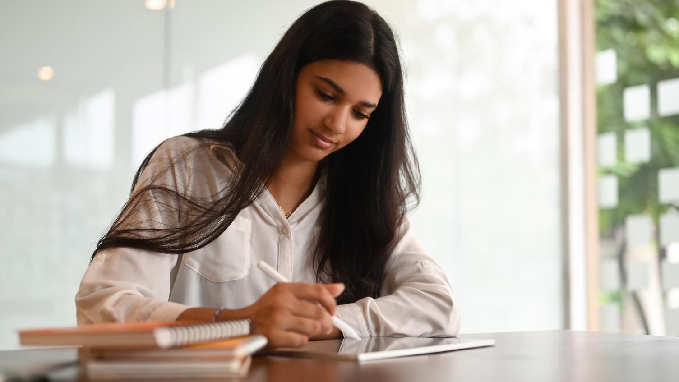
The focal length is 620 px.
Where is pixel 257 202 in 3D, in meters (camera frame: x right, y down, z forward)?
(-0.20, 0.03, 1.51)

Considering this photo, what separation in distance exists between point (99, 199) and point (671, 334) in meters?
2.90

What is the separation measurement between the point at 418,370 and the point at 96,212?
6.46ft

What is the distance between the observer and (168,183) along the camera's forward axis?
1421 millimetres

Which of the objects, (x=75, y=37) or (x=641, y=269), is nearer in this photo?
(x=75, y=37)

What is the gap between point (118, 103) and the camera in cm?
245

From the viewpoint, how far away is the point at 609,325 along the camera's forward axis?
140 inches

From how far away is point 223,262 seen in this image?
143cm

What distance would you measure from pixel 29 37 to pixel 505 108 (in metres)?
2.36

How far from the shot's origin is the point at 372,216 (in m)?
1.62

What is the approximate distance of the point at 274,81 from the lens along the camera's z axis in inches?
57.8

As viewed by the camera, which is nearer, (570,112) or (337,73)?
(337,73)

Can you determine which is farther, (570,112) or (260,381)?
(570,112)

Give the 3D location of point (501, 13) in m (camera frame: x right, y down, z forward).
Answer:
(0.90, -0.98, 3.42)

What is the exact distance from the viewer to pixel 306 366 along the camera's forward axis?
30.7 inches

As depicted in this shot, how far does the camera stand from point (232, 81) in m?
2.71

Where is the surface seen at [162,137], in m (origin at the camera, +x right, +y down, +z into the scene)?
(-0.73, -0.22, 2.54)

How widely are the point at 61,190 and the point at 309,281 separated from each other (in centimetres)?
129

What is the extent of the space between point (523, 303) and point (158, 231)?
8.47 ft

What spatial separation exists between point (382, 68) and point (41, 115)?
56.6 inches

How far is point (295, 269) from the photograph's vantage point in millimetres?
1547

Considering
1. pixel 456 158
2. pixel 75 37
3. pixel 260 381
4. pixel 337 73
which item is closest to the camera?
pixel 260 381

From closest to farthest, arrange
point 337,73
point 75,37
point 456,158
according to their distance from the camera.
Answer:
point 337,73
point 75,37
point 456,158
